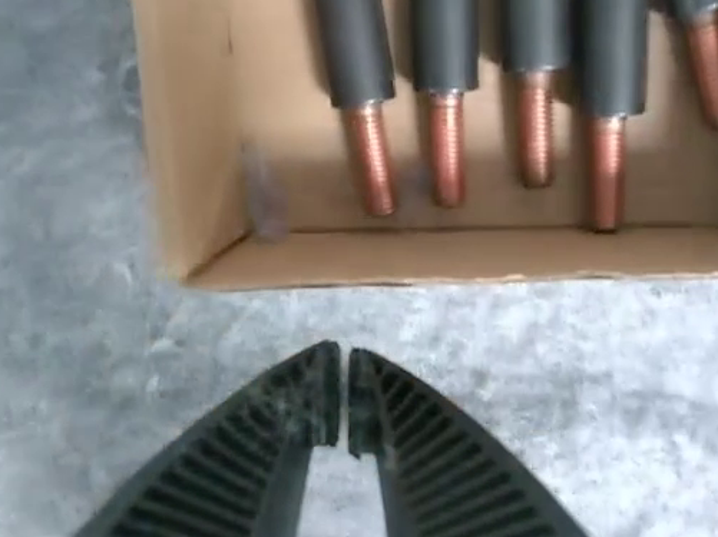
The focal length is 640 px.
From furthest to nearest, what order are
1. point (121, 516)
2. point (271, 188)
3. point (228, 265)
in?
1. point (271, 188)
2. point (228, 265)
3. point (121, 516)

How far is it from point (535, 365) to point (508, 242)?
47 mm

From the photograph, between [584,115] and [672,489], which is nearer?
[584,115]

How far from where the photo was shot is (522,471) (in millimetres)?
92

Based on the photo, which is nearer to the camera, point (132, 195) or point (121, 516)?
point (121, 516)

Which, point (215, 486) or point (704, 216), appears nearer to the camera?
point (215, 486)

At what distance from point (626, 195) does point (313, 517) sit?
5.49 inches

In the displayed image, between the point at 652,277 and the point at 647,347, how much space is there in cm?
6.0

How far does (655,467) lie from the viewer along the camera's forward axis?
19.6cm

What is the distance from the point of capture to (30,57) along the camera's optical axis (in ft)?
0.621

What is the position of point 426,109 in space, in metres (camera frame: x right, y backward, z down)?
(0.019, -0.179, -0.045)

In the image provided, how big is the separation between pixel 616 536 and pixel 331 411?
0.135m

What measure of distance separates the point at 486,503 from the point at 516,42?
0.115m

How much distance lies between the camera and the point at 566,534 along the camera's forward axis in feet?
0.268

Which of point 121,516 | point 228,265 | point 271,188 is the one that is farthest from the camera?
point 271,188

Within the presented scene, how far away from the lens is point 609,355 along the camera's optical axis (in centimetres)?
19.2

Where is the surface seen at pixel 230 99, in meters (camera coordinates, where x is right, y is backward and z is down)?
(-0.035, -0.177, -0.046)

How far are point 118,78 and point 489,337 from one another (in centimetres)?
13.3

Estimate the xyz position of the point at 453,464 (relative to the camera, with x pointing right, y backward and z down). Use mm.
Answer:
(14, -96, 29)

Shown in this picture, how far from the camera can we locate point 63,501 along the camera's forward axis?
0.225m

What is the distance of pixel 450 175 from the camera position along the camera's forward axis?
0.176m

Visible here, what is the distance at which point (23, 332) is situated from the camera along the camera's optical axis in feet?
0.694

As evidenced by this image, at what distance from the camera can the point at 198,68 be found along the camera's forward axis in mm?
156
